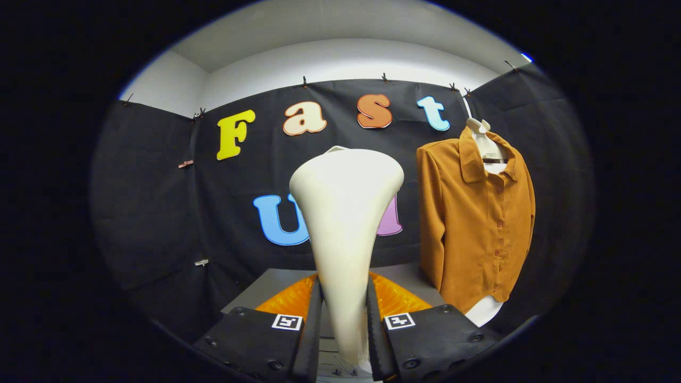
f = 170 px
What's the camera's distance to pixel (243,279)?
0.882 m
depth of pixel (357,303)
0.102 m
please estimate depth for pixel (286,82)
0.844 m
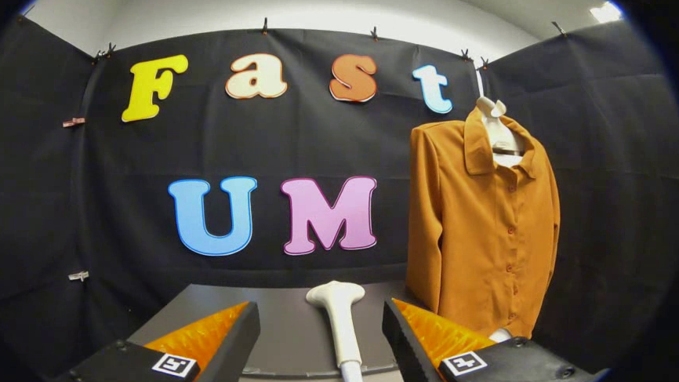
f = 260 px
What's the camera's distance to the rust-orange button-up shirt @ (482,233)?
0.464 m
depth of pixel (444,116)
1.144 m
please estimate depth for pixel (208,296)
0.479 m
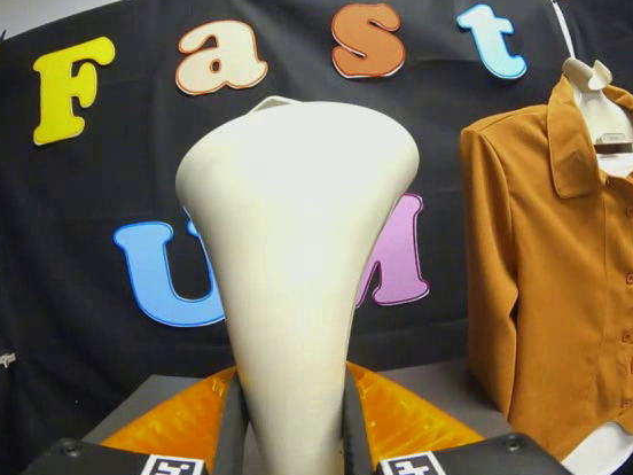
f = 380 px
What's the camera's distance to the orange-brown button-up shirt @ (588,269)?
0.379 m
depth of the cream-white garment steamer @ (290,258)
0.120 m
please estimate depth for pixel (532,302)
0.381 m
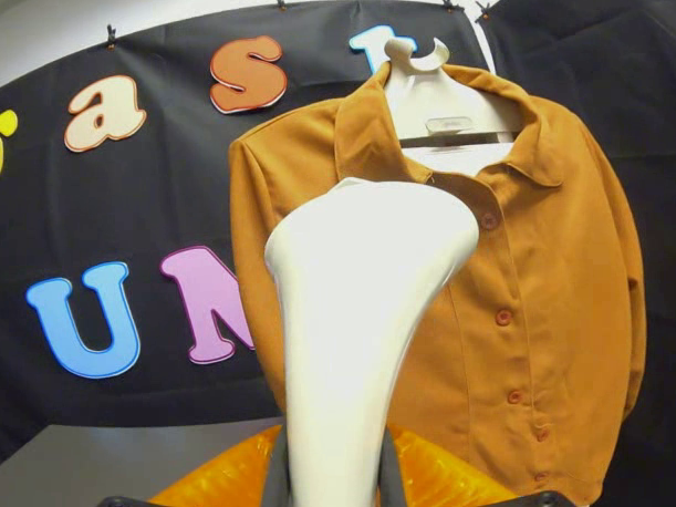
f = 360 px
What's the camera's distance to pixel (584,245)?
0.330 m
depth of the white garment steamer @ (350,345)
0.118 m
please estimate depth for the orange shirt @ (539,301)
0.327 m
